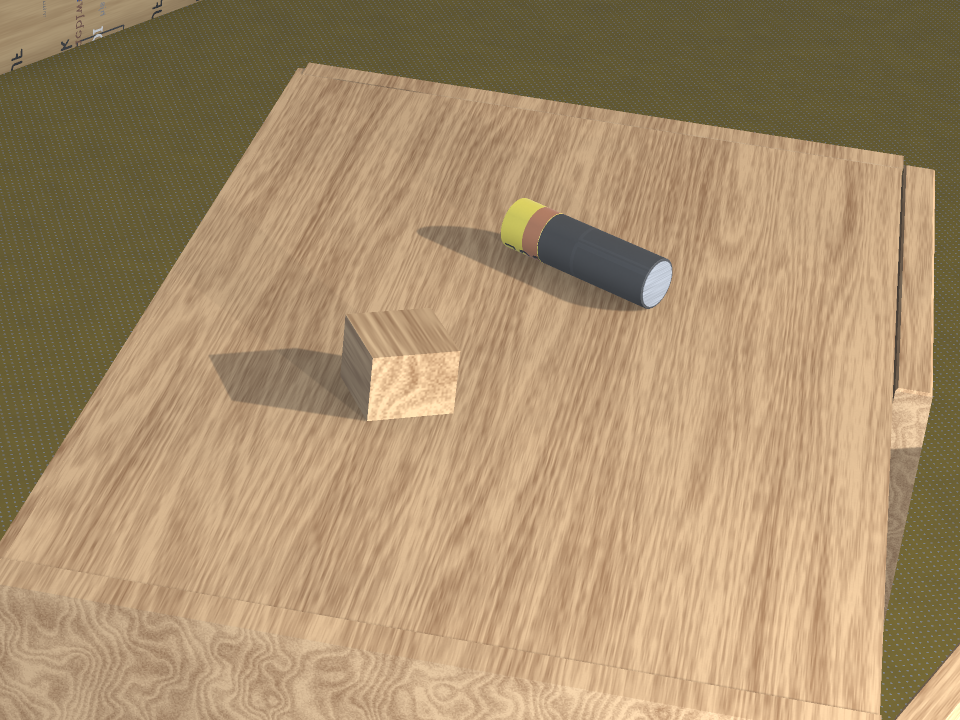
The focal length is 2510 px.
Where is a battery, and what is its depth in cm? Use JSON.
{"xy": [587, 253], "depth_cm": 98.0}
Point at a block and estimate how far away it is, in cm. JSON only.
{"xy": [399, 364], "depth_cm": 87.4}
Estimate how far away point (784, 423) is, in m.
0.909
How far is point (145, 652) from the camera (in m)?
0.774
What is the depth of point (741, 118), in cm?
464.5
